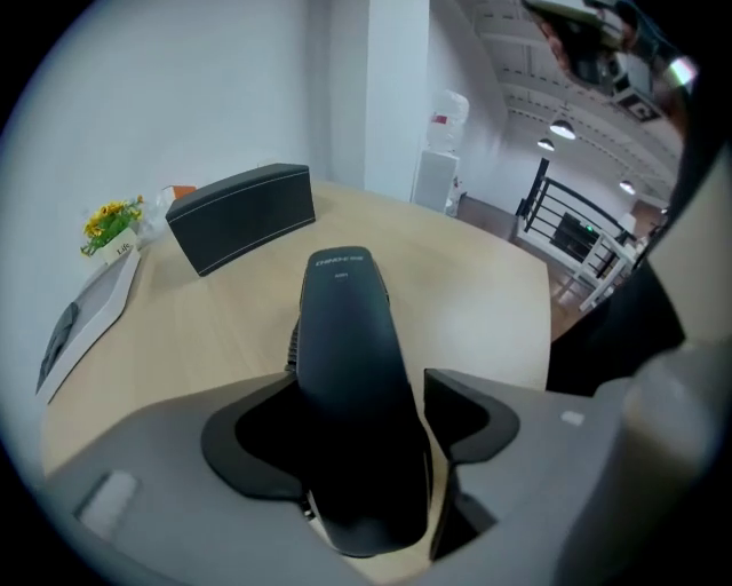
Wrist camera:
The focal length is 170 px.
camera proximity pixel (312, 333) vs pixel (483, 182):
Pixel (312, 333)
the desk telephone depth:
10cm
